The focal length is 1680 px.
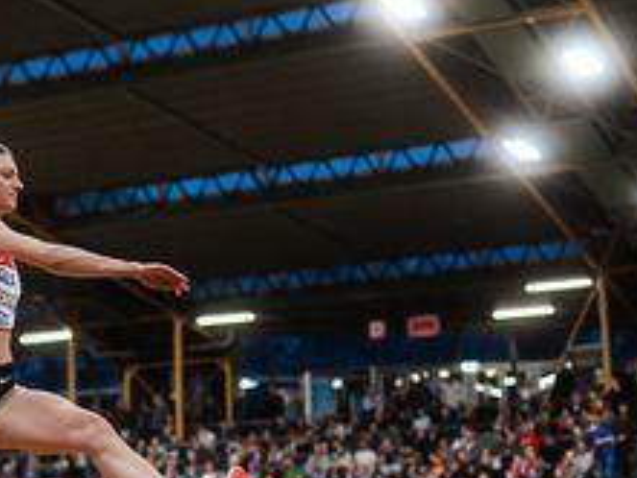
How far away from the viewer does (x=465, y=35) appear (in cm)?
2487

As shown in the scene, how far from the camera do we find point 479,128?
89.4ft

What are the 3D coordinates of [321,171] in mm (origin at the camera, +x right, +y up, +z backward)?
(42, 1245, -31092)

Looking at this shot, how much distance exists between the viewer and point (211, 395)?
41.4 m

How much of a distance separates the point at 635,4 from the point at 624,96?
4.13m

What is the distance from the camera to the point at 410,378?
3811cm

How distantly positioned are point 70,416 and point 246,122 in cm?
2150

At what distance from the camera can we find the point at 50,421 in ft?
20.0

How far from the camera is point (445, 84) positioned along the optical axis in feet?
83.6

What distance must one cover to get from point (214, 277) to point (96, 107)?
12056mm

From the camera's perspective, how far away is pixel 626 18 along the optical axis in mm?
23282

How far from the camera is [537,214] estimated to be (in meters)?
32.9

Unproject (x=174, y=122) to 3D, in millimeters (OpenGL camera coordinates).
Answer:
(-2340, 1899, -27207)

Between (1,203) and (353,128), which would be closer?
(1,203)

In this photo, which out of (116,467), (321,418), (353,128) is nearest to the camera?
(116,467)

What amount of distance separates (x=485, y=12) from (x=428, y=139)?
556 cm

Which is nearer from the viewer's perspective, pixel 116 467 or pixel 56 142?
pixel 116 467

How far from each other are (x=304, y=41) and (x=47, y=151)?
6179mm

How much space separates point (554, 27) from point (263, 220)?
10119mm

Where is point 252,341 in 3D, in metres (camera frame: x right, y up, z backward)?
(-1.66, -2.56, -41.88)

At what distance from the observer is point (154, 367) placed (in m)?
40.8

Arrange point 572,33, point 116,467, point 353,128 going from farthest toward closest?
point 353,128, point 572,33, point 116,467

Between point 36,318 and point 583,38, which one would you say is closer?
point 583,38
